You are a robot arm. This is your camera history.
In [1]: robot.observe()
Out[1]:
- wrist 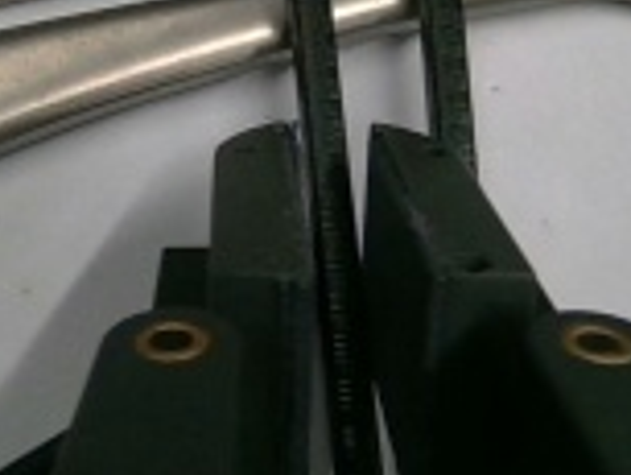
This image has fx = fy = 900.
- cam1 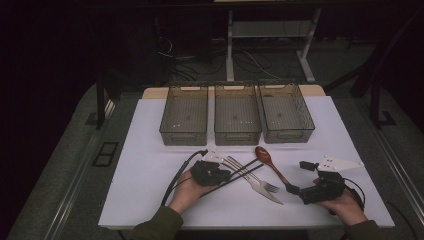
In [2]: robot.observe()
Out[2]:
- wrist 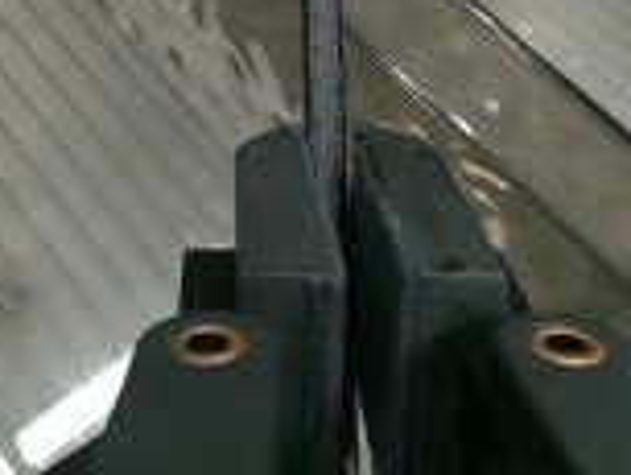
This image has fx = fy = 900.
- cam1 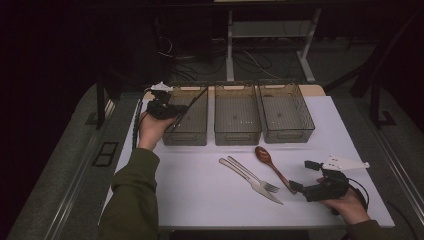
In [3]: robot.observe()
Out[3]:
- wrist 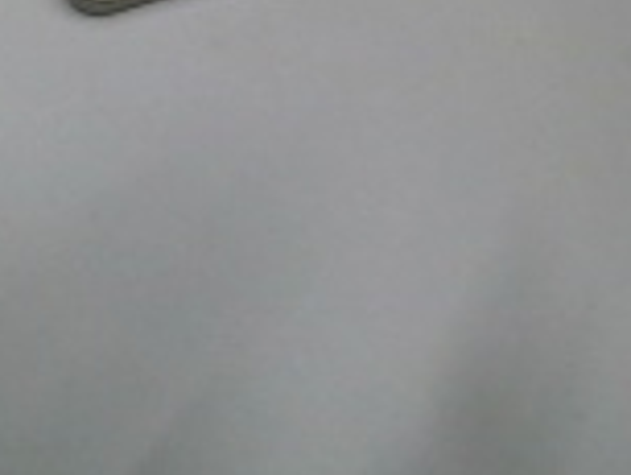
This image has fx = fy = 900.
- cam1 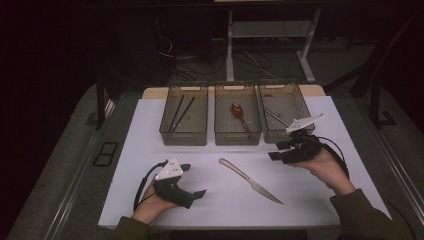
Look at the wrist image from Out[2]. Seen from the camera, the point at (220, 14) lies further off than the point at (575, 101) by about 3.4 cm.
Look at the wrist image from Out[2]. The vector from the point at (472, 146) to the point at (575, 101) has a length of 2.6 cm.
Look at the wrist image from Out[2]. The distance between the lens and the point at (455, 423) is 8.1 cm.
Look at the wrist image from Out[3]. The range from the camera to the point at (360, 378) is 15.1 cm.
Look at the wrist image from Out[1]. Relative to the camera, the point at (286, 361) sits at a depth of 7.2 cm.
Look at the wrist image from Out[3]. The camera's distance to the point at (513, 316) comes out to 16.2 cm.
